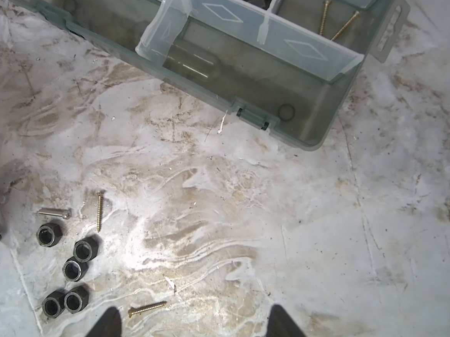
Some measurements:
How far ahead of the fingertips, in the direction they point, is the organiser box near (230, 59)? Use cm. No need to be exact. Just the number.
20
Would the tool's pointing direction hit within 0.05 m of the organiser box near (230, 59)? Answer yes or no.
no
